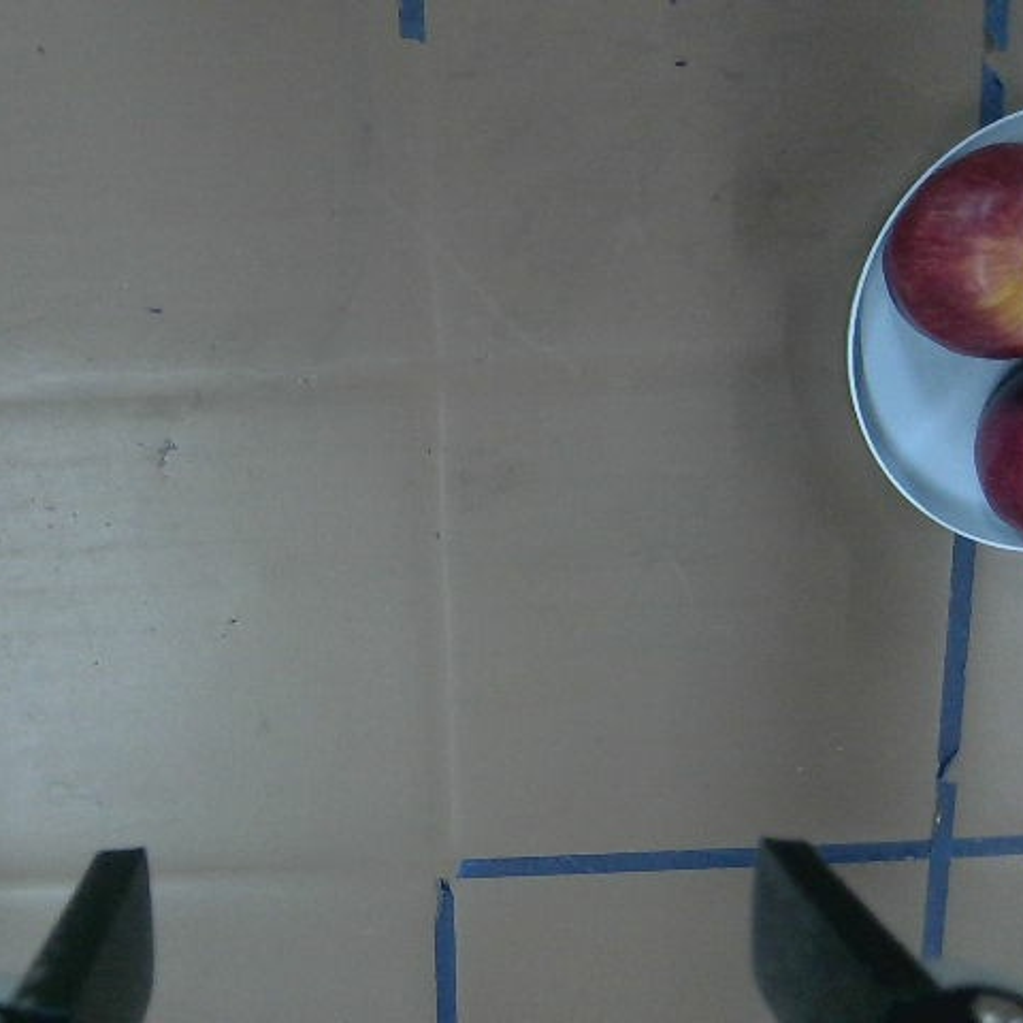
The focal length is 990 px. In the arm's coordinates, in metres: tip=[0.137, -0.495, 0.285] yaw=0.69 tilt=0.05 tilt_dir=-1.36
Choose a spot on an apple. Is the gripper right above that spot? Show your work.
Apple: at (968, 250)
Going straight down, the gripper lands at: (417, 555)
Error right in the picture ≈ 0.194 m
Error up in the picture ≈ 0.120 m
Picture right, in the arm's axes = (cos(yaw), sin(yaw)) = (cos(0.69), sin(0.69)) = (0.771, 0.637)
Picture up, in the arm's axes = (-sin(yaw), cos(yaw)) = (-0.637, 0.771)
Move = error right × picture right + error up × picture up = 0.194 × (0.771, 0.637) + 0.120 × (-0.637, 0.771) = (0.073, 0.216) m
Target = tip + move = (0.137, -0.495) + (0.073, 0.216) = (0.210, -0.279) m
Distance to move = √(0.073² + 0.216²) = 0.228 m
Lined up (within 0.02 m)? 0.228 ≥ 0.02, so no
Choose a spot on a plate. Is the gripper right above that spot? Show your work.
Plate: at (919, 395)
Going straight down, the gripper lands at: (417, 555)
Error right in the picture ≈ 0.214 m
Error up in the picture ≈ 0.067 m
Picture right, in the arm's axes = (cos(yaw), sin(yaw)) = (cos(0.69), sin(0.69)) = (0.771, 0.637)
Picture up, in the arm's axes = (-sin(yaw), cos(yaw)) = (-0.637, 0.771)
Move = error right × picture right + error up × picture up = 0.214 × (0.771, 0.637) + 0.067 × (-0.637, 0.771) = (0.122, 0.188) m
Target = tip + move = (0.137, -0.495) + (0.122, 0.188) = (0.259, -0.307) m
Distance to move = √(0.122² + 0.188²) = 0.224 m
Lined up (within 0.02 m)? 0.224 ≥ 0.02, so no
